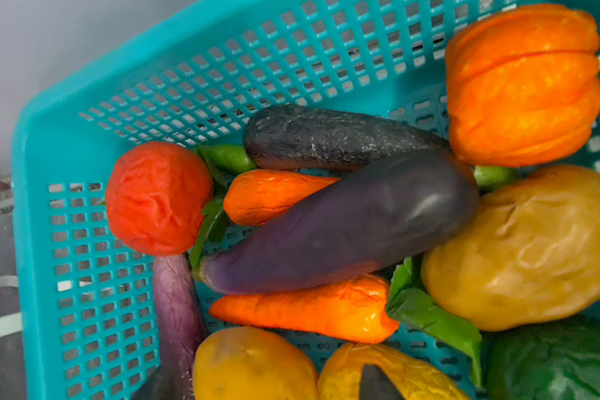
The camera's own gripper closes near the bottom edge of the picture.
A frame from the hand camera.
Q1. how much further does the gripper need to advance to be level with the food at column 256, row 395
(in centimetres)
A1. Approximately 7 cm.

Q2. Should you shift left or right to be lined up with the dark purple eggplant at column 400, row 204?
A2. Right!

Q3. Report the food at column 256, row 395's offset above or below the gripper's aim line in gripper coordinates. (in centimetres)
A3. Move the gripper 10 cm down.

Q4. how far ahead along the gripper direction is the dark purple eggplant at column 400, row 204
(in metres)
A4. About 0.07 m along the axis.

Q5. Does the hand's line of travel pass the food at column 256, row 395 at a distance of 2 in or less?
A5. no

